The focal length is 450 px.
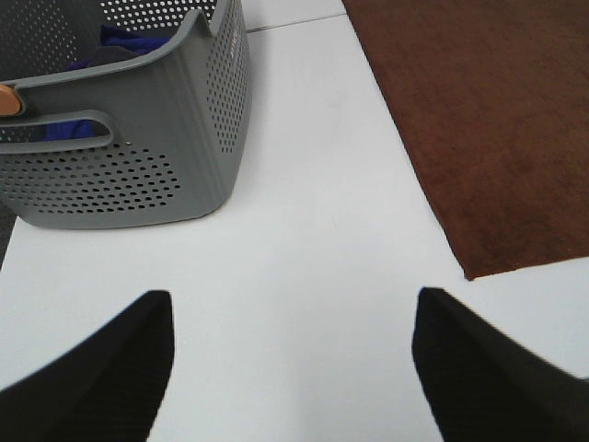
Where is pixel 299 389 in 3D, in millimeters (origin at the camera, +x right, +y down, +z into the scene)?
(5, 144, 349)

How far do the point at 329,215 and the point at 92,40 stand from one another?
0.458 metres

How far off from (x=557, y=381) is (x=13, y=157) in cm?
42.5

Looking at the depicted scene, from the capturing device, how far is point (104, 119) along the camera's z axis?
350 millimetres

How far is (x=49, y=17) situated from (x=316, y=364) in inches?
20.78

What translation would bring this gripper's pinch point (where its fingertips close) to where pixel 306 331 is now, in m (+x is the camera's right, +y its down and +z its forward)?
(0.012, 0.077, 0.256)

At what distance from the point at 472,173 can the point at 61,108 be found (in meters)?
0.377

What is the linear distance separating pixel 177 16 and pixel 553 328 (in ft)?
1.994

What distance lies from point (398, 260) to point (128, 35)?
1.696 feet

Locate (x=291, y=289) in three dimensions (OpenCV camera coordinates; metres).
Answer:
(-0.001, 0.079, 0.404)

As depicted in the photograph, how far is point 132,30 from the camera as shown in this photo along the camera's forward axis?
2.223 feet

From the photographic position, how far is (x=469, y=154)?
480mm

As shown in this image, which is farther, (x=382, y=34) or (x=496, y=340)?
(x=382, y=34)

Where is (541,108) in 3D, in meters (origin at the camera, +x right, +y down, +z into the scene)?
(0.277, -0.103, 0.512)

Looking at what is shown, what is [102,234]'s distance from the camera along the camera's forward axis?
0.473 meters

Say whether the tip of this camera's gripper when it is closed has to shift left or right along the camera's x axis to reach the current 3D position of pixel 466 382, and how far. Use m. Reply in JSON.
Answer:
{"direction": "right", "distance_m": 0.035}

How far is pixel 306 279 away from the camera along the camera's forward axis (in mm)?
408

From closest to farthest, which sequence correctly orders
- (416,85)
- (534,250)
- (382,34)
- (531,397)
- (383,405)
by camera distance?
(531,397), (383,405), (534,250), (416,85), (382,34)

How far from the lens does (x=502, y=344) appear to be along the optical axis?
8.9 cm

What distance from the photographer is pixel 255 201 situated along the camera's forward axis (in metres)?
0.476

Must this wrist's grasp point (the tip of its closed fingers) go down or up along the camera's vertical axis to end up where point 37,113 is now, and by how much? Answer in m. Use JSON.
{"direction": "up", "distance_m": 0.098}

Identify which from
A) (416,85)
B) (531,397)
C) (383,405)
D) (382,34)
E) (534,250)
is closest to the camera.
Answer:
(531,397)

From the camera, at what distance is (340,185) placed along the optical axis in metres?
0.475

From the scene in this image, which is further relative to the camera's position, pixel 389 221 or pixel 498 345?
pixel 389 221

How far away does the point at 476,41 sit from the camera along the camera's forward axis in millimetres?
607

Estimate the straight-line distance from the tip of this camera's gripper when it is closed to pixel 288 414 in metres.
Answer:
0.251

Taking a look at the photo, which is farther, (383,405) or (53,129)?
(53,129)
